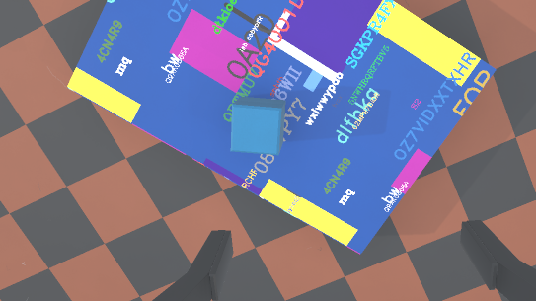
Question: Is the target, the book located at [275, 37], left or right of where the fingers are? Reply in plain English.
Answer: I'd say left.

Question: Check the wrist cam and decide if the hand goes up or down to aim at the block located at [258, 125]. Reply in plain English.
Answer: Up from the camera's view.

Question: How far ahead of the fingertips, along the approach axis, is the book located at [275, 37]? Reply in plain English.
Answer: 8.6 cm ahead.

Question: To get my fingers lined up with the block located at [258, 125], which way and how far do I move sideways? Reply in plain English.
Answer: I'd say 3.9 cm left.

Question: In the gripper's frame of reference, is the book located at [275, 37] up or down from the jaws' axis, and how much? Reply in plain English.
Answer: Around 6.6 cm up, I think.

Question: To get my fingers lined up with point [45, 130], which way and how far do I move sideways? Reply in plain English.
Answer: It's 17.9 cm left.

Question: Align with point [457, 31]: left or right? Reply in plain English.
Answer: It's right for point [457, 31].

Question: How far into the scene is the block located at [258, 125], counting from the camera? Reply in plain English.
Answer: The block located at [258, 125] sits about 18.8 cm away.

